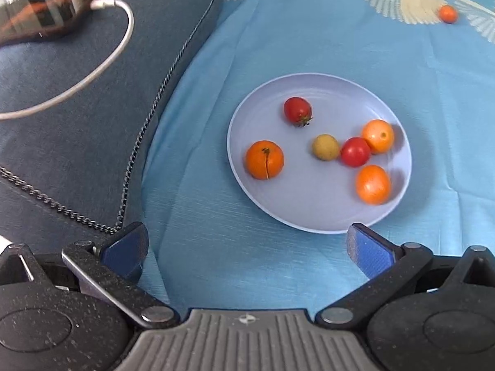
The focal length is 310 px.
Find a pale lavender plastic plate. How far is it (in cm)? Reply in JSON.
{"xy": [313, 195], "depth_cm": 28.8}
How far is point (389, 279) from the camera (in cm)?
7.0
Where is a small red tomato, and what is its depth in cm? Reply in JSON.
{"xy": [354, 154], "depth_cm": 28.9}
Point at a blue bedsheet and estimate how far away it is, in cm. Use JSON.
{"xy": [466, 102], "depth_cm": 35.5}
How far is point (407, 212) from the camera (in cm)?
27.8
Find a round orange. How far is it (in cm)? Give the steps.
Location: (263, 160)
Edges: (264, 140), (264, 179)
Size in pixels = 179 - 140 = 39 px
Actual size ≈ 3.7 cm
Distance from the camera = focal length × actual size / size in pixels = 310 × 3.7 / 39 = 29.4 cm
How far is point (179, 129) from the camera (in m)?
0.336
